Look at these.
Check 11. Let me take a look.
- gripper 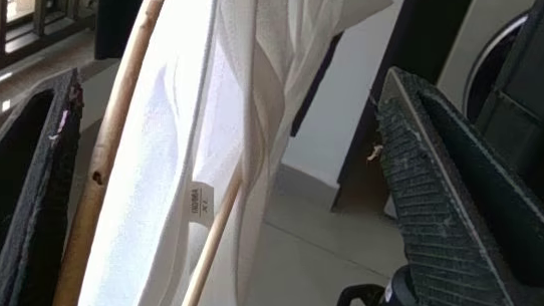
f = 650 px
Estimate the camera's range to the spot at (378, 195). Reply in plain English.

It's 1.72 m away.

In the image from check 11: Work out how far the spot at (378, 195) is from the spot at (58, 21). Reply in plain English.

It comes to 0.90 m.

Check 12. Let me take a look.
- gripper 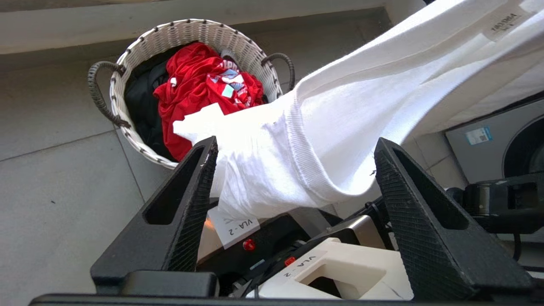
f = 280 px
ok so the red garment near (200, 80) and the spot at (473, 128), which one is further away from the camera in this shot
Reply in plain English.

The spot at (473, 128), I'd say.

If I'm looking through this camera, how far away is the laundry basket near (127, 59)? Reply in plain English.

About 0.61 m.

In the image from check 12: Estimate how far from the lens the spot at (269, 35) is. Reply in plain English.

1.21 m.

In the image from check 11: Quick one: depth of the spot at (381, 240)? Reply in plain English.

Estimated at 1.63 m.

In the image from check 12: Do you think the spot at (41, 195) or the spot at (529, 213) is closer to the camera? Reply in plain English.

That's the spot at (529, 213).

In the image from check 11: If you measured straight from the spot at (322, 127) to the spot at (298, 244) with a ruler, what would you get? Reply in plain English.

I'd say 0.29 m.

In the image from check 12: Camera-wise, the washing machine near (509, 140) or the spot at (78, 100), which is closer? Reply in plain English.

The spot at (78, 100) is nearer.

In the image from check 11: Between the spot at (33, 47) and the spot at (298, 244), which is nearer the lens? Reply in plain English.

The spot at (33, 47), I think.

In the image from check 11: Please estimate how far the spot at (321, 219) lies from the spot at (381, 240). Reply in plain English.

Straight line: 0.16 m.

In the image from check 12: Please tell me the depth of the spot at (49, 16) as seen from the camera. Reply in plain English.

Maybe 0.70 m.

